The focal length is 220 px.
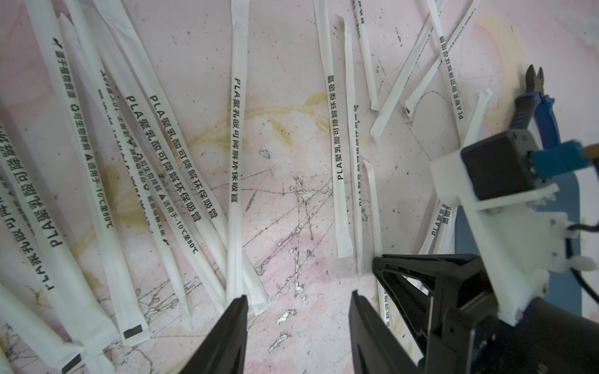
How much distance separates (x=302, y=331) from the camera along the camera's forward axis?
19.5 cm

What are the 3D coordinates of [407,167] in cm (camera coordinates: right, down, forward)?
(11.7, -2.0, 24.3)

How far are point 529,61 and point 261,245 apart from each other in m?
0.466

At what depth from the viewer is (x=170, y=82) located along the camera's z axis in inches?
6.51

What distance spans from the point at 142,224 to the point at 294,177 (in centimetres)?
11.8

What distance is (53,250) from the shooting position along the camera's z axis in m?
0.136

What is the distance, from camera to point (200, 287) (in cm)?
16.9

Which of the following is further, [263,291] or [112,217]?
[263,291]

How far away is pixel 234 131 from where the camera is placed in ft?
0.563

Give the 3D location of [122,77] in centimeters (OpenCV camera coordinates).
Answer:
(-12.2, -7.1, 15.4)

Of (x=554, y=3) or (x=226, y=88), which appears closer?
(x=226, y=88)

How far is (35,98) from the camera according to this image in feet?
0.454

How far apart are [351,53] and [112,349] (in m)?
0.295

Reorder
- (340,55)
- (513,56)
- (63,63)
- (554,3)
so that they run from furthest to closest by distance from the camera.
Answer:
(554,3), (513,56), (340,55), (63,63)

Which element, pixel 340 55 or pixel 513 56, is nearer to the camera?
pixel 340 55

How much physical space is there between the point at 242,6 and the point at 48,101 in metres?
0.150

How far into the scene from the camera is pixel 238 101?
6.88 inches

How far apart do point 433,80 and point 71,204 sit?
35.1 cm

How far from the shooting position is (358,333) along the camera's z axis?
0.087m

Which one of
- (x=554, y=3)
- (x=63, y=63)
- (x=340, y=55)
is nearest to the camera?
(x=63, y=63)

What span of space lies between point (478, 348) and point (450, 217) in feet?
0.567

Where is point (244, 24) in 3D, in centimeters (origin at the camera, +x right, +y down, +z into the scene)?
(-4.6, -12.7, 18.5)

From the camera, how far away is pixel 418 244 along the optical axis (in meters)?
0.245
